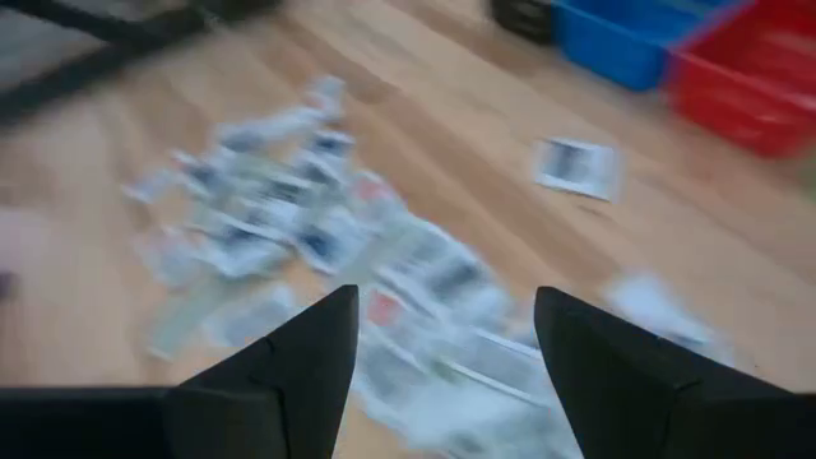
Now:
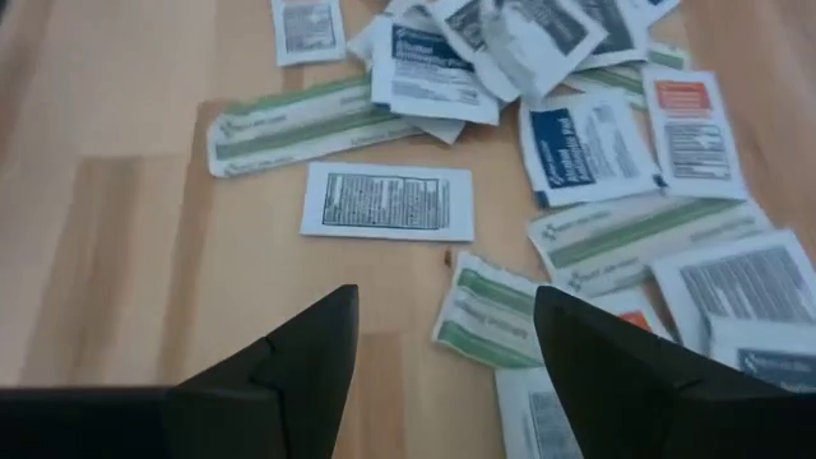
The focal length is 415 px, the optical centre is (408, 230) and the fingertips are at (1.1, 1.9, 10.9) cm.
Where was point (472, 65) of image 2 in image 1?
[261, 234]
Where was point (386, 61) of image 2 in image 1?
[221, 255]
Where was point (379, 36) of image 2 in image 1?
[210, 246]
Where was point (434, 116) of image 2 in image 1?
[255, 265]
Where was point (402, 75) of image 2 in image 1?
[232, 257]
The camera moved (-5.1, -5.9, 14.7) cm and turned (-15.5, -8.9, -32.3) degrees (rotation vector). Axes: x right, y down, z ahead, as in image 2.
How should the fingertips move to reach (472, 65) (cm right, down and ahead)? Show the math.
In image 1: (261, 234)
Lens distortion: small
With the camera's turn undone = (261, 234) rotated by (15.5, 8.9, 32.3) degrees = (373, 63)
Shift in x = 373 - 472 = -99 px
Pixels from centre = 373 - 408 = -35 px
Depth = (focal length * move right - pixels from centre * move ahead) / shift = (415 * (-5.1) - (-35) * 14.7) / (-99) = (-2116.5 - (-514.5)) / (-99) = -1602 / (-99) = 16.2 cm
Right of the camera = (x - centre x) * depth / focal length = (472 - 408) * 16.2 / 415 = 2.5 cm
Down from the camera = (y - centre y) * depth / focal length = (65 - 230) * 16.2 / 415 = -6.4 cm
From the fingertips = (right, down, depth) - fingertips = (2.5, -6.4, 16.2) - (1.1, 1.9, 10.9) = (1.4, -8.3, 5.3) cm
Between the fingers? no
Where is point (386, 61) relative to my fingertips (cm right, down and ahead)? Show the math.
In image 1: (221, 255)
Lens distortion: small
With the camera's turn undone = (221, 255) rotated by (15.5, 8.9, 32.3) degrees = (330, 62)
Shift in x = 330 - 386 = -56 px
Pixels from centre = 330 - 408 = -78 px
Depth = (focal length * move right - pixels from centre * move ahead) / shift = (415 * (-5.1) - (-78) * 14.7) / (-56) = (-2116.5 - (-1146.6)) / (-56) = -969.9 / (-56) = 17.3 cm
Right of the camera = (x - centre x) * depth / focal length = (386 - 408) * 17.3 / 415 = -0.9 cm
Down from the camera = (y - centre y) * depth / focal length = (61 - 230) * 17.3 / 415 = -7.0 cm
From the fingertips = (right, down, depth) - fingertips = (-0.9, -7.0, 17.3) - (1.1, 1.9, 10.9) = (-2.0, -8.9, 6.4) cm
Between the fingers? no
